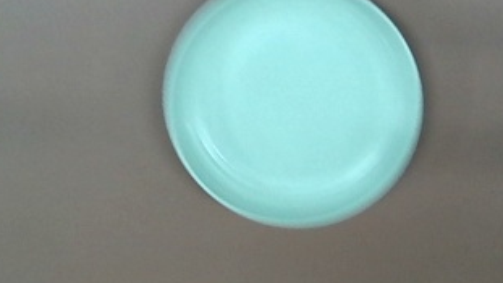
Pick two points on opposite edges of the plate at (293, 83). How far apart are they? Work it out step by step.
Real span ≈ 20.2 cm
Opposite edges: (164, 100), (421, 100)
Span in the image = 421 − 164 = 257 px
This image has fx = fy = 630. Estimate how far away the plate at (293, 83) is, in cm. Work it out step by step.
Depth = focal length × real span ÷ span in the image = 630 × 20.2 ÷ 257 = 49.5 cm
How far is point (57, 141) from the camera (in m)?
0.521
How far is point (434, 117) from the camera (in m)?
0.519
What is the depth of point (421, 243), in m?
0.542
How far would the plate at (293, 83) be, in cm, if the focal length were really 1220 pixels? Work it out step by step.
Depth = focal length × real span ÷ span in the image = 1220 × 20.2 ÷ 257 = 95.9 cm
